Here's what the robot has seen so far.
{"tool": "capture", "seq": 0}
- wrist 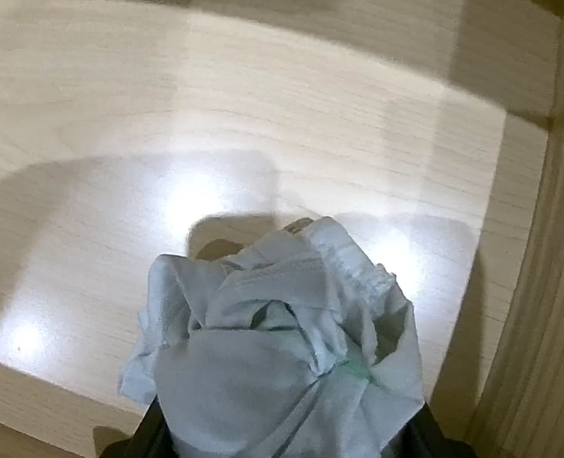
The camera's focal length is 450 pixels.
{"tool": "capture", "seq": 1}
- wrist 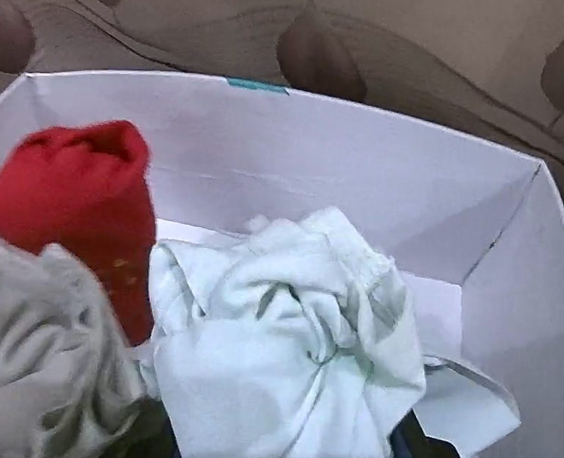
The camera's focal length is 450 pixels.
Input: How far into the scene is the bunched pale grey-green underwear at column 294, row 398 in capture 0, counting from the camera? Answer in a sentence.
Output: The picture puts the bunched pale grey-green underwear at column 294, row 398 in capture 0 at a depth of 82 mm.
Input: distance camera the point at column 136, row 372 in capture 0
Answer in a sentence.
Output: The distance from the camera to the point at column 136, row 372 in capture 0 is 99 mm.
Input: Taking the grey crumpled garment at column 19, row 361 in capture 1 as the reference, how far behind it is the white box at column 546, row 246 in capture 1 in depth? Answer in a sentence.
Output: The difference in camera distance, the white box at column 546, row 246 in capture 1 minus the grey crumpled garment at column 19, row 361 in capture 1, is 84 mm.
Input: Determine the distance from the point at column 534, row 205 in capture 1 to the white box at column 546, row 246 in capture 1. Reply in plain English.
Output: Straight-line distance, the point at column 534, row 205 in capture 1 to the white box at column 546, row 246 in capture 1: 30 mm.
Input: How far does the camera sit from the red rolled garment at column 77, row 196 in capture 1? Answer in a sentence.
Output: The camera depth at the red rolled garment at column 77, row 196 in capture 1 is 150 mm.
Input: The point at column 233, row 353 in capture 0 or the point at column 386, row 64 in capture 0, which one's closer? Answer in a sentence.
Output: Weighing the point at column 386, row 64 in capture 0 against the point at column 233, row 353 in capture 0 for camera distance, the nearer is the point at column 233, row 353 in capture 0.
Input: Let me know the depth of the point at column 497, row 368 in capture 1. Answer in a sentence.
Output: The depth of the point at column 497, row 368 in capture 1 is 200 mm.
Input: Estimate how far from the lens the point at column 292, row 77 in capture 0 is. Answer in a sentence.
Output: The camera is separated from the point at column 292, row 77 in capture 0 by 112 mm.
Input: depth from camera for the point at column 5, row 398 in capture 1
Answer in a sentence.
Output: Judging by eye, the point at column 5, row 398 in capture 1 is 90 mm from the camera.
